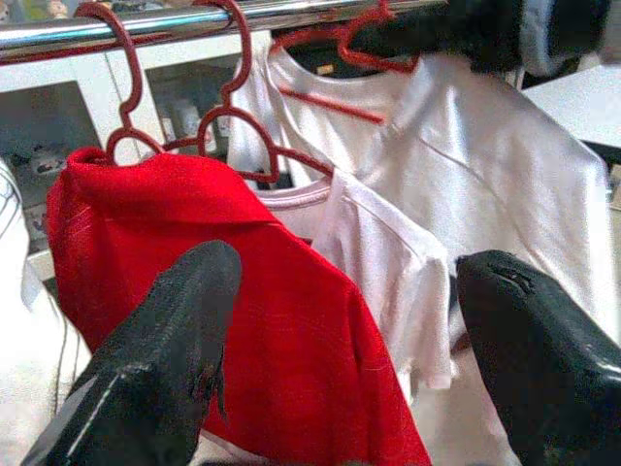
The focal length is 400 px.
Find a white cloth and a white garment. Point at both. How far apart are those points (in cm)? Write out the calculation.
White cloth: pixel (469, 159), depth ≈ 30.7 cm
White garment: pixel (395, 261), depth ≈ 30.6 cm
Offset in the image plane ≈ 9.8 cm
Depth offset = 30.7 − 30.6 = 0.1 cm
Total distance = √(offset in the image plane² + depth offset²) = √(9.8² + 0.1²) = 9.8 cm
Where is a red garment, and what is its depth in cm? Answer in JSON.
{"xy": [313, 397], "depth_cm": 33.4}
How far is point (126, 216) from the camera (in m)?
0.298
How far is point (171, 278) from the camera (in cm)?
7.7
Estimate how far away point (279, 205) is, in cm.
33.3
